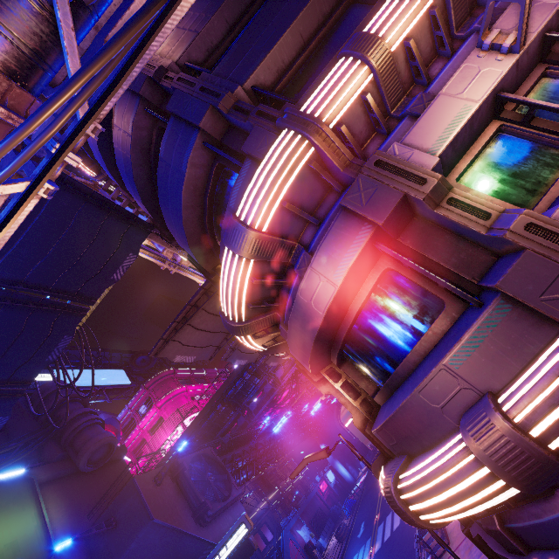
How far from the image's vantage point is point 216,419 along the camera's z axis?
3266cm

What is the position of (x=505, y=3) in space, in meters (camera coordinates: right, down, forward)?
(3.88, -4.75, 4.80)

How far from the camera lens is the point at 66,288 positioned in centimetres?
1027

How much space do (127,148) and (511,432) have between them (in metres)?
10.4

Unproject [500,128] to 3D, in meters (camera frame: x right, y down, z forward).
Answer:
(3.60, -2.46, 4.56)

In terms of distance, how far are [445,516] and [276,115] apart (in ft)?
22.1

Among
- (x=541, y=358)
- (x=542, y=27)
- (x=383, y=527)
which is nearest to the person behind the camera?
(x=541, y=358)

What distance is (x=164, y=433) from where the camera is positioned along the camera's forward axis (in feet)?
151

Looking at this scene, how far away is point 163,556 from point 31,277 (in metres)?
18.4

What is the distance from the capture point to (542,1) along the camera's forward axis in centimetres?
426

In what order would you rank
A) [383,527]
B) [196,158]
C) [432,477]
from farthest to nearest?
[383,527]
[196,158]
[432,477]

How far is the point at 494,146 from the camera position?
15.1ft

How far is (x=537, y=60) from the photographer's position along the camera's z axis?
176 inches

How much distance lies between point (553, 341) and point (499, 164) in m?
2.98

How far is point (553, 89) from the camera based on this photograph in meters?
4.51

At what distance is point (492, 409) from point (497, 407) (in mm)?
73

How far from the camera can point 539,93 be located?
15.0ft

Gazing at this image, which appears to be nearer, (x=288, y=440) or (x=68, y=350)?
(x=288, y=440)

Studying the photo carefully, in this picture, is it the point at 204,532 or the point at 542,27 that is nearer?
the point at 542,27

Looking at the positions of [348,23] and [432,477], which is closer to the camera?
[432,477]

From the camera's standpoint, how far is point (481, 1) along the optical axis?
201 inches

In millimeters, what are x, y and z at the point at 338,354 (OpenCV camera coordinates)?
(1239, 1570, 5875)

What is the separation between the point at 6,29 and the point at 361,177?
463 centimetres
